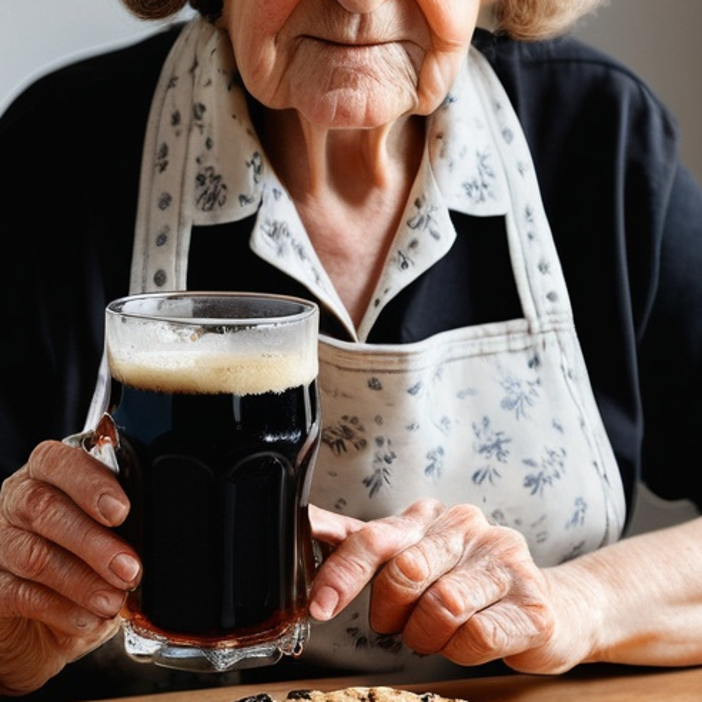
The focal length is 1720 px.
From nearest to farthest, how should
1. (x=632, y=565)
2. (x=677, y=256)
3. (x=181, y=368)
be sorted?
(x=181, y=368), (x=632, y=565), (x=677, y=256)

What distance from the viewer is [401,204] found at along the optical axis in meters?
1.51

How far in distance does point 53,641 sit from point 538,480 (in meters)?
0.47

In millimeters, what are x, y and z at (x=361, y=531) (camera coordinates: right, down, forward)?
(7, 111, 1070)

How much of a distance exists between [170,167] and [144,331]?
0.52 metres

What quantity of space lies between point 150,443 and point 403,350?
454 millimetres

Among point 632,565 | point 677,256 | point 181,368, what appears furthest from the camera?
point 677,256

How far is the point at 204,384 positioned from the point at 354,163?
0.58 metres

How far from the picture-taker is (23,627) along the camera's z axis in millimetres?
1113

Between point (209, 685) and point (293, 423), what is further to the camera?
point (209, 685)

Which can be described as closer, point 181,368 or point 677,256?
point 181,368

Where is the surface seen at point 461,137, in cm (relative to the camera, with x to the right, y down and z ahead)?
(10, -19, 150)

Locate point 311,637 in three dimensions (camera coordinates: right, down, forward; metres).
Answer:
(-0.03, 0.23, 1.40)

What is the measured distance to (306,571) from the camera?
1.03m

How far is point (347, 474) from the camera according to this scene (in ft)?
4.62

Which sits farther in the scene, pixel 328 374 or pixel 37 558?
pixel 328 374

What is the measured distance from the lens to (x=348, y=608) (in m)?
1.41

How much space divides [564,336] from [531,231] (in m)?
0.10

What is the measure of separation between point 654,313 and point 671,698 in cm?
47

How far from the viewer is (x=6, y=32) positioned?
2.99 metres

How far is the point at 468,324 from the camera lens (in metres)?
1.47

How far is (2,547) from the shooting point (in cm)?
104

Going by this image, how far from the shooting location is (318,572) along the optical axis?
105 cm
